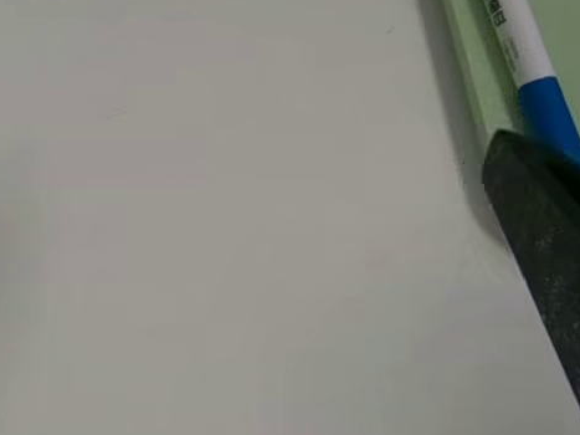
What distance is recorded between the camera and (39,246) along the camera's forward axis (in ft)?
1.008

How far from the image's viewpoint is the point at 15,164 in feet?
1.029

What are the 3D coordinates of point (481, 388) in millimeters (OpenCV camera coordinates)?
(70, 64, 328)

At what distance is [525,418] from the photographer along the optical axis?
32.9 centimetres

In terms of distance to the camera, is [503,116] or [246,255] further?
[503,116]

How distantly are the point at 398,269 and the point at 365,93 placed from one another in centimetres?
7.5

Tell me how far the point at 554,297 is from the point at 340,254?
0.216 meters

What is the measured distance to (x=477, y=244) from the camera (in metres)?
0.343

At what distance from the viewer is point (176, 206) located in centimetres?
32.2

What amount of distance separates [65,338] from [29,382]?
0.069 feet

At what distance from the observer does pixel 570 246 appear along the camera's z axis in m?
0.109

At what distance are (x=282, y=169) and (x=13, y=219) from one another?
11.2 centimetres

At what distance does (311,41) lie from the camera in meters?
0.351

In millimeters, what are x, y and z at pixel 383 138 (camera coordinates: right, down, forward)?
(37, -33, 347)

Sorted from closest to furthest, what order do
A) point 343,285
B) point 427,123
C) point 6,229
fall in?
1. point 6,229
2. point 343,285
3. point 427,123

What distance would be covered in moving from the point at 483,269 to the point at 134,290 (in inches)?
5.46

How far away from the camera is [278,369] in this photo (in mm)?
315

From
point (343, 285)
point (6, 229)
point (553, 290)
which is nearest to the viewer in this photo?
point (553, 290)

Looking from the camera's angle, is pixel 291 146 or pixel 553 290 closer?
pixel 553 290

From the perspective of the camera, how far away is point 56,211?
12.28 inches

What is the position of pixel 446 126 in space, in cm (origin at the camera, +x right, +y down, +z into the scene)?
(6.3, -3.9, 35.4)

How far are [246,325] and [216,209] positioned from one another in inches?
1.86
